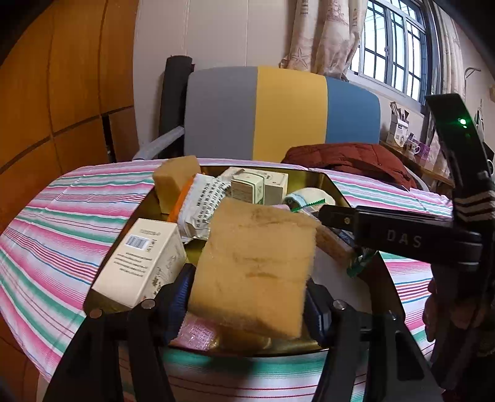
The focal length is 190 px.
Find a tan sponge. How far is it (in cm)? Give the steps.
Position in the image: (257, 266)
Endpoints: (199, 256), (306, 280)
Size in the image = √((306 − 199)² + (280 − 256)²) = 110 px
Real size ≈ 5.9 cm
Depth = focal length × real size / size in the image = 190 × 5.9 / 110 = 10.2 cm
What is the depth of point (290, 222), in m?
0.110
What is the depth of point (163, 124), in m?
0.981
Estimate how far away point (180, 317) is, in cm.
7.9
